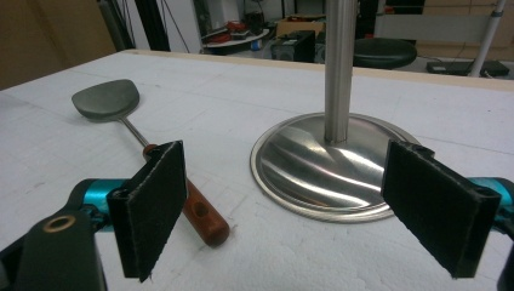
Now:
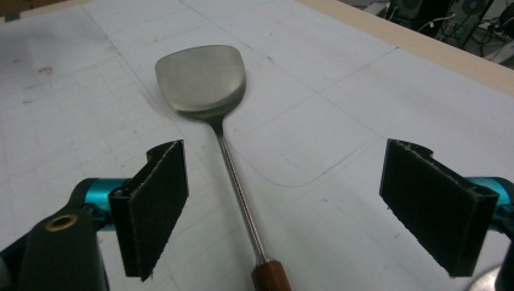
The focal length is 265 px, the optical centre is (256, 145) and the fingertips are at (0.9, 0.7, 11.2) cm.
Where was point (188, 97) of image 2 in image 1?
[99, 109]
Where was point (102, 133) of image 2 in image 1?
[34, 144]
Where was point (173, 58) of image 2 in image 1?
[86, 92]
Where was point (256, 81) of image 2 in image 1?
[148, 97]
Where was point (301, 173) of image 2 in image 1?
[177, 124]
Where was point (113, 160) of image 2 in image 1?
[46, 152]
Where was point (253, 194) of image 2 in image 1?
[149, 139]
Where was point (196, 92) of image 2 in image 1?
[105, 106]
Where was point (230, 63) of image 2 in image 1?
[128, 88]
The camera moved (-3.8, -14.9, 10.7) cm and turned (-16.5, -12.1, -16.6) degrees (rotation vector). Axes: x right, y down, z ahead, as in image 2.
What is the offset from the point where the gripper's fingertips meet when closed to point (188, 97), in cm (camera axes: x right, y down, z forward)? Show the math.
In image 1: (99, 109)
Lens distortion: small
With the camera's turn undone = (99, 109) rotated by (16.5, 12.1, 16.6) degrees = (182, -4)
Parallax in y = -4 - 97 = -101 px
Pixels from centre = -4 - 145 = -149 px
Depth = (focal length * move down - pixels from centre * move ahead) / parallax = (265 * (-14.9) - (-149) * 10.7) / (-101) = (-3948.5 - (-1594.3)) / (-101) = -2354.2 / (-101) = 23.3 cm
Right of the camera = (x - centre x) * depth / focal length = (188 - 256) * 23.3 / 265 = -6.0 cm
Down from the camera = (y - centre y) * depth / focal length = (97 - 145) * 23.3 / 265 = -4.2 cm
From the fingertips = (right, down, depth) - fingertips = (-6.0, -4.2, 23.3) - (0.9, 0.7, 11.2) = (-6.9, -4.9, 12.1) cm
Is that point where the fingertips would close? no
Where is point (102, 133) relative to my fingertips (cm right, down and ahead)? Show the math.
In image 1: (34, 144)
Lens distortion: small
With the camera's turn undone = (34, 144) rotated by (16.5, 12.1, 16.6) degrees = (123, 19)
Parallax in y = 19 - 133 = -114 px
Pixels from centre = 19 - 145 = -126 px
Depth = (focal length * move down - pixels from centre * move ahead) / parallax = (265 * (-14.9) - (-126) * 10.7) / (-114) = (-3948.5 - (-1348.2)) / (-114) = -2600.3 / (-114) = 22.8 cm
Right of the camera ~ -13.4 cm
Down from the camera ~ -1.0 cm
From the fingertips = (right, down, depth) - fingertips = (-13.4, -1.0, 22.8) - (0.9, 0.7, 11.2) = (-14.3, -1.7, 11.6) cm
Is that point where the fingertips would close? no
